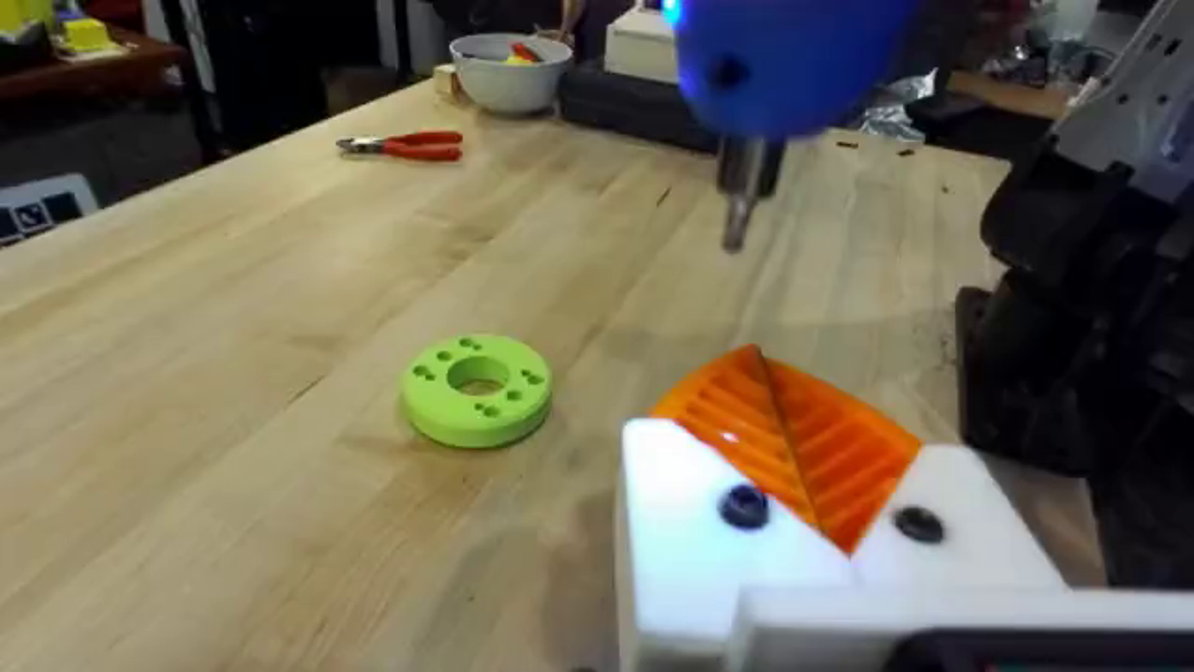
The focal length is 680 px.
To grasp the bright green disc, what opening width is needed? The bright green disc: about 8.6 centimetres.
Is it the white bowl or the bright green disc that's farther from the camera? That's the white bowl.
